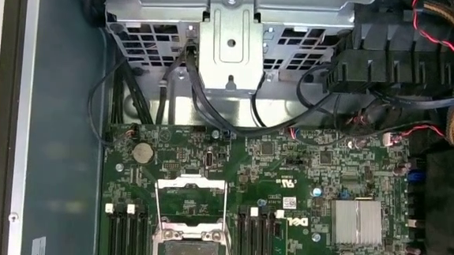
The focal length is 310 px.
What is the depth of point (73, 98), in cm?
24.2
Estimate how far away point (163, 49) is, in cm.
28.8
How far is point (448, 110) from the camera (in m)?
0.267
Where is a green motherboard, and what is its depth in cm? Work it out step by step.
Location: (302, 206)
Edge pixels: (100, 226), (407, 237)
Size in the image = √((407 - 100)² + (237 - 226)²) = 307 px
Actual size ≈ 30.0 cm
Distance from the camera = focal length · actual size / size in the image = 310 · 30.0 / 307 = 30.3 cm
